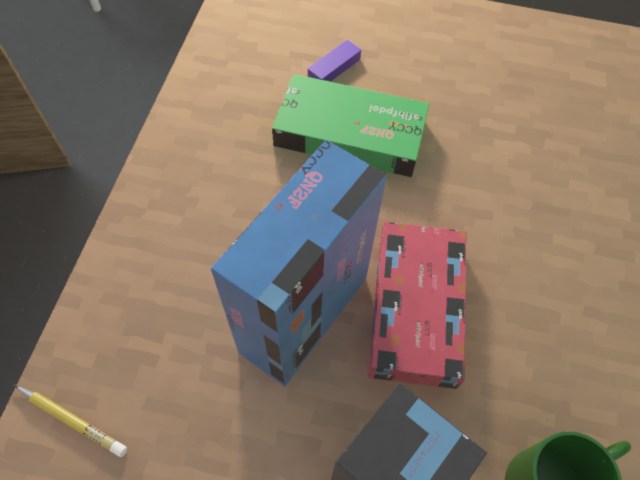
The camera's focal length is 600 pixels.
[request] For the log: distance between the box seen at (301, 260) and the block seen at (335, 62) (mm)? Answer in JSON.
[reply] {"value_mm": 439}
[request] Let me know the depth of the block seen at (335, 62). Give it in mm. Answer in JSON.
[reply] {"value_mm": 820}
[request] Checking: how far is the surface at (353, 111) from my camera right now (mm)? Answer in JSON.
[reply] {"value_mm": 756}
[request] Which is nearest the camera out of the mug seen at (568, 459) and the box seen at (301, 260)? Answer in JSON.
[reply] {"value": "box"}
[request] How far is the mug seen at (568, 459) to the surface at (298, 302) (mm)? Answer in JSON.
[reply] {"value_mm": 321}
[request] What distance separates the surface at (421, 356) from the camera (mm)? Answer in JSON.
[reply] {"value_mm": 607}
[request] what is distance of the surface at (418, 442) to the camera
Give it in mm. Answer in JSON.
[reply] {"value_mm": 407}
